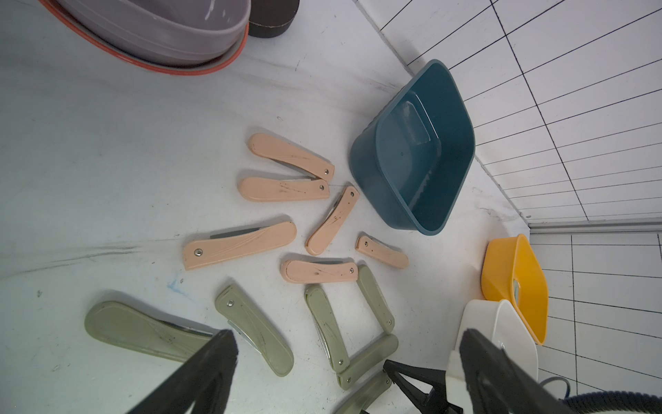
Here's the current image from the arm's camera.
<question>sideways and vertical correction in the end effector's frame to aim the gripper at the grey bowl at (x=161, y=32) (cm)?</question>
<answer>Shift 10 centimeters to the left and 11 centimeters up.</answer>
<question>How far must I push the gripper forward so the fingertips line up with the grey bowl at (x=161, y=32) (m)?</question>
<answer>0.09 meters from the fingertips.</answer>
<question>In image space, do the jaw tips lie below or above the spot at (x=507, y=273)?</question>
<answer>The jaw tips appear below the spot at (x=507, y=273) in the image.</answer>
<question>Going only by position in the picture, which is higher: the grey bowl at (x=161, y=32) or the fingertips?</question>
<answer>In the picture, the grey bowl at (x=161, y=32) appears higher than the fingertips.</answer>
